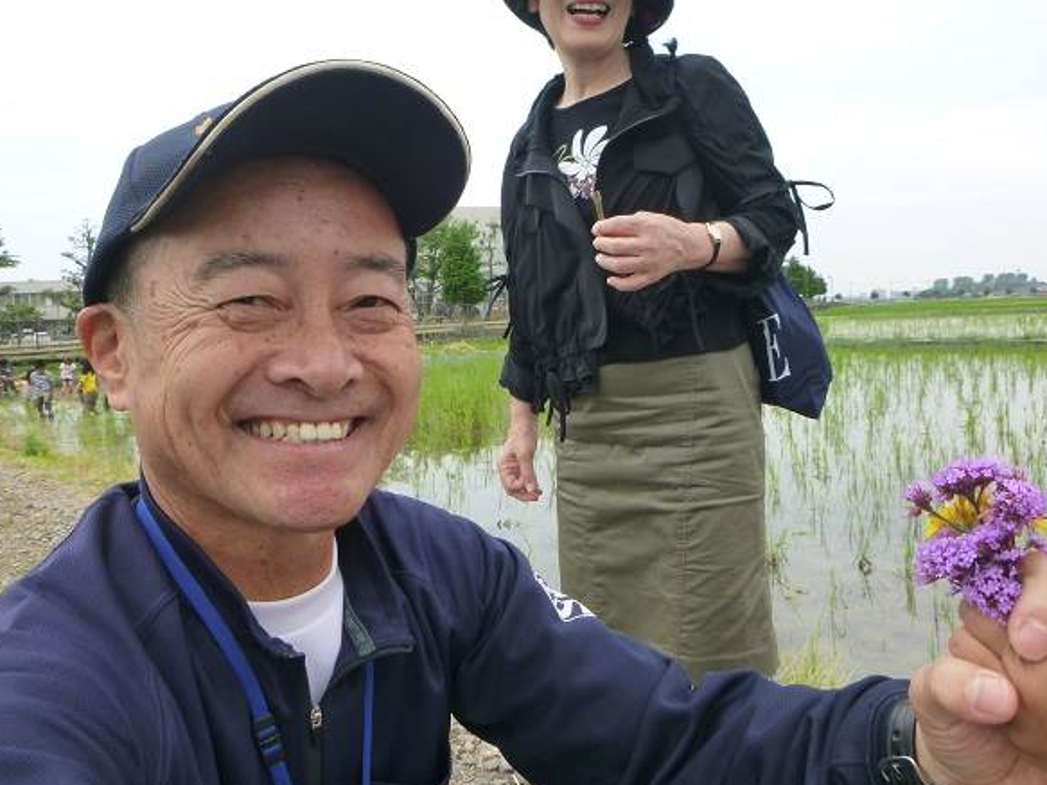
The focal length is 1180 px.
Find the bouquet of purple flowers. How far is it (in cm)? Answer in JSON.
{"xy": [979, 530], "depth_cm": 70.6}
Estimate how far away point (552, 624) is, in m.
0.95
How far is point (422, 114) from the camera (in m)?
0.90
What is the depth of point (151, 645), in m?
0.79
